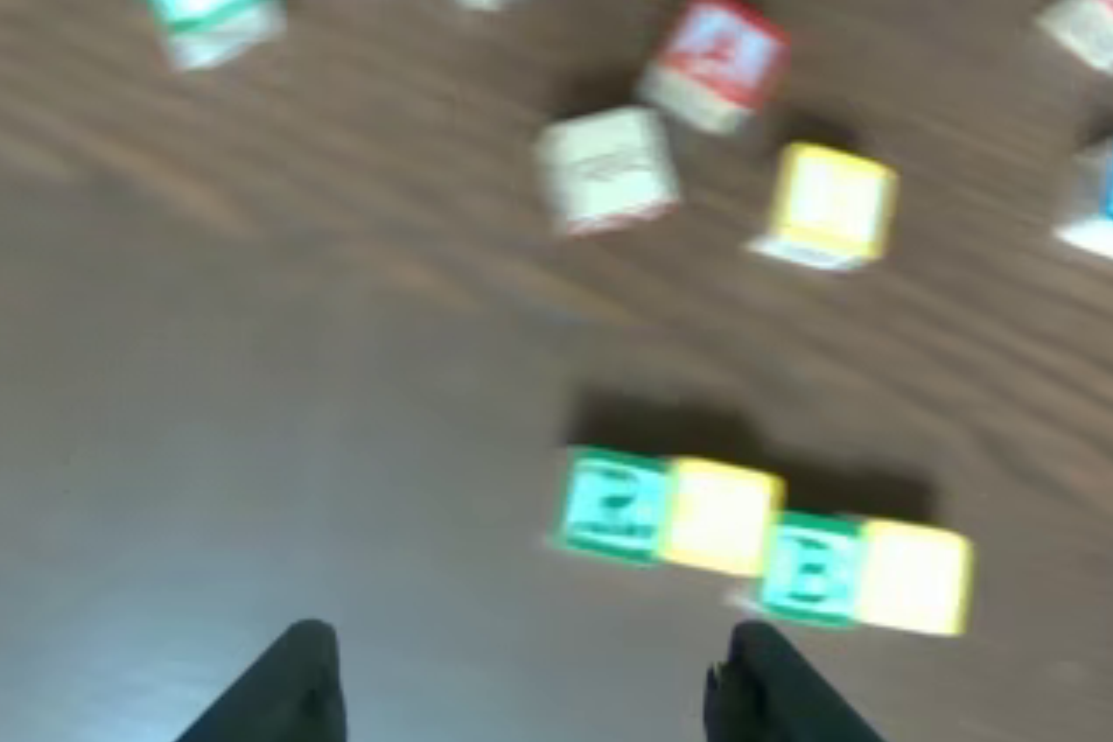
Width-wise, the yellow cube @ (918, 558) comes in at 1.2 in.
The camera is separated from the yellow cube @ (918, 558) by 13.2 in.
